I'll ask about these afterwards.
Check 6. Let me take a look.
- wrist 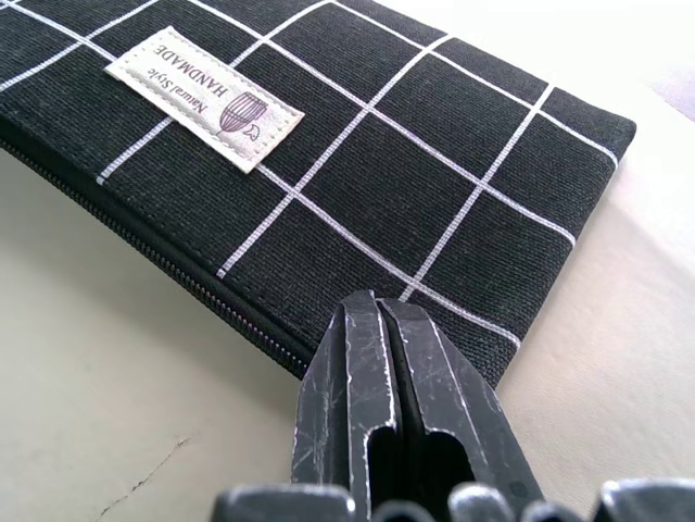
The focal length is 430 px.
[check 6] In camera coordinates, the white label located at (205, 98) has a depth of 129 millimeters.
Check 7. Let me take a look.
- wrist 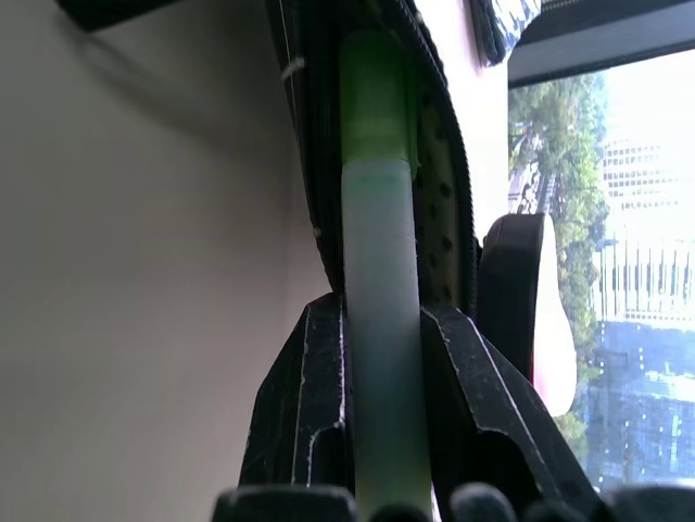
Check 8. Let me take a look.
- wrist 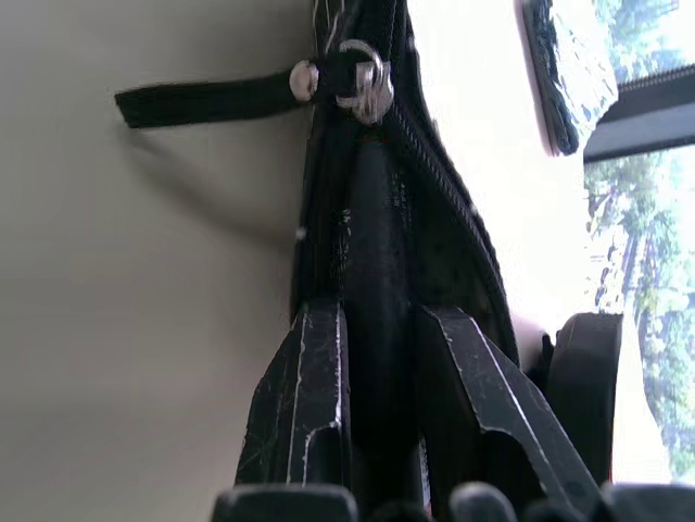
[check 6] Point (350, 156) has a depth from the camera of 126 millimeters.
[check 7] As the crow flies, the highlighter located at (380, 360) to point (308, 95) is 59 millimeters.
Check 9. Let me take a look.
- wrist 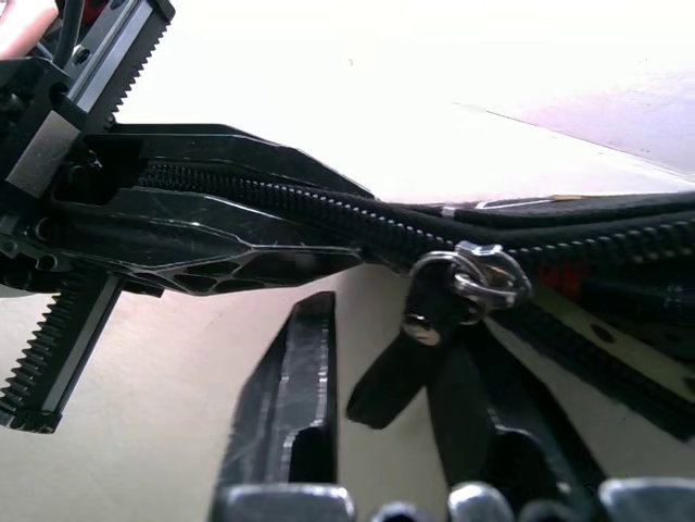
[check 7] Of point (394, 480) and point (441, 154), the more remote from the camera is point (441, 154).
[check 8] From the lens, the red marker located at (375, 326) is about 89 millimeters away.
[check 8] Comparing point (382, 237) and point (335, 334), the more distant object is point (382, 237).
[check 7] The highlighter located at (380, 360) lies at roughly 78 millimeters from the camera.
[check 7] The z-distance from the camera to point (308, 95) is 95 millimeters.
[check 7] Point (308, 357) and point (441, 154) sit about 54 millimeters from each other.
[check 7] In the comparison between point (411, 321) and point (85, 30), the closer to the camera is point (411, 321).
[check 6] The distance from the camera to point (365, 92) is 138 millimeters.
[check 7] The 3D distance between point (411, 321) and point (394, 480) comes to 28 millimeters.
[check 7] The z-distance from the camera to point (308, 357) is 68 millimeters.
